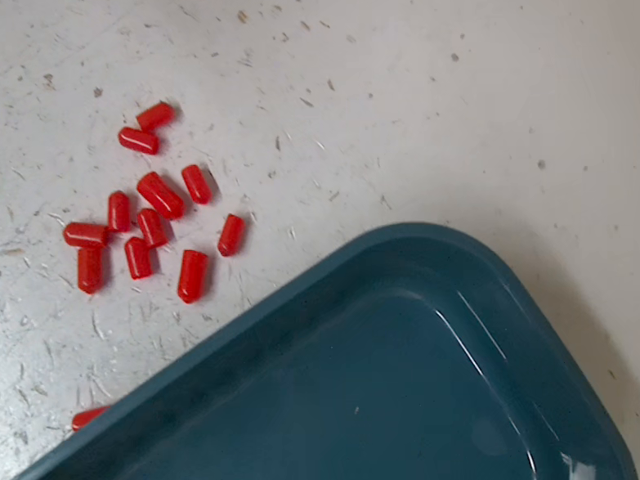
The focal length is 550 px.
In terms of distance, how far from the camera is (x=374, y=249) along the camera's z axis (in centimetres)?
22.2

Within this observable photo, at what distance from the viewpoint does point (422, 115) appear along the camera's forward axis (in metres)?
0.300

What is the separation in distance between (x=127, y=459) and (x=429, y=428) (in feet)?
0.469

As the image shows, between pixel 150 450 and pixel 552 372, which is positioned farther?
pixel 150 450

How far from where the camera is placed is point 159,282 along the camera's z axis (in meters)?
0.272

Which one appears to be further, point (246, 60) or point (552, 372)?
point (246, 60)

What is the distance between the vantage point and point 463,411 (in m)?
0.263

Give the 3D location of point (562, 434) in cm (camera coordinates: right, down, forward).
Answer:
(11.2, 8.3, 23.7)

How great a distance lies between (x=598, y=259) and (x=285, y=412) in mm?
182

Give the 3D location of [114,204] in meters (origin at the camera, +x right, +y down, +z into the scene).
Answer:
(-0.096, -0.014, 0.270)

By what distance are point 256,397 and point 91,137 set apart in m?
0.144

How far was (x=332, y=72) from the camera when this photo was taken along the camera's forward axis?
0.301m

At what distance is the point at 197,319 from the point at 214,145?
0.270 feet

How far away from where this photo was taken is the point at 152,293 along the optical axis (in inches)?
10.63

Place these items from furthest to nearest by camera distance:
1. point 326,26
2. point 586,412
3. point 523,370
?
point 326,26 → point 523,370 → point 586,412

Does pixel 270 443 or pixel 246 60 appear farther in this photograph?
pixel 246 60

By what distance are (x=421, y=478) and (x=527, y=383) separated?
0.219 feet

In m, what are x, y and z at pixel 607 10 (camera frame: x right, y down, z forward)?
(0.165, -0.120, 0.323)

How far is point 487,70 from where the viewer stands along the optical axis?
0.308m

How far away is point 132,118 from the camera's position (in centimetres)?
28.9

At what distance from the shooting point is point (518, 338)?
0.761ft

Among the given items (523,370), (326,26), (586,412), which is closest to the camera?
(586,412)

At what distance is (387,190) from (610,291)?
0.427ft
